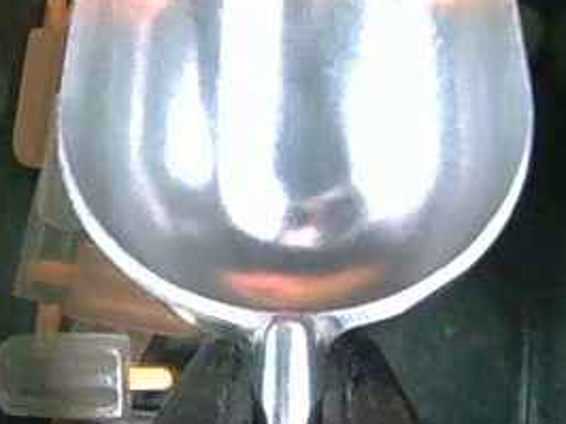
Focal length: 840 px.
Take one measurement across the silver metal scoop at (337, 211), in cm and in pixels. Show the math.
Physical size ≈ 4.7 cm
Endpoints: (110, 254), (524, 176)
Size in pixels = √((524 - 110)² + (254 - 176)²) = 421 px
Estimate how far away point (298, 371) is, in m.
0.079
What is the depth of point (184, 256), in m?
0.096
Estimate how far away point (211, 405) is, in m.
0.075
